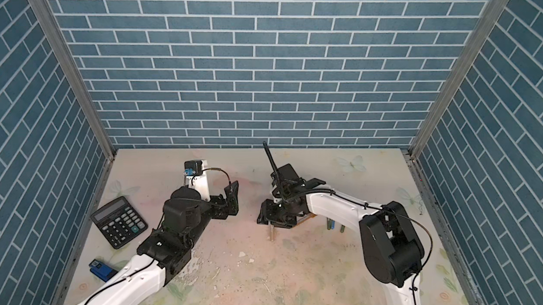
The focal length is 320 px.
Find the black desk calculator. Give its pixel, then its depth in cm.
(121, 224), 100.4 cm
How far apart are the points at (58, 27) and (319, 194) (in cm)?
85.2
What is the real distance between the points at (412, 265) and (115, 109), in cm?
102.3
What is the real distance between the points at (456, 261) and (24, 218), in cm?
122.5
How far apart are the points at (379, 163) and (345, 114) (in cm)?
24.6
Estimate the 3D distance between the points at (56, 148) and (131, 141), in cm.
32.7
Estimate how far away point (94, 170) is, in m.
1.173
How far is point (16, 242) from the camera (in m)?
0.766
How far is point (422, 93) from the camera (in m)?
1.076
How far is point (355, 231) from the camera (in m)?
0.630
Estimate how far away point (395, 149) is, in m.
1.262
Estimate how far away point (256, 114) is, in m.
1.138
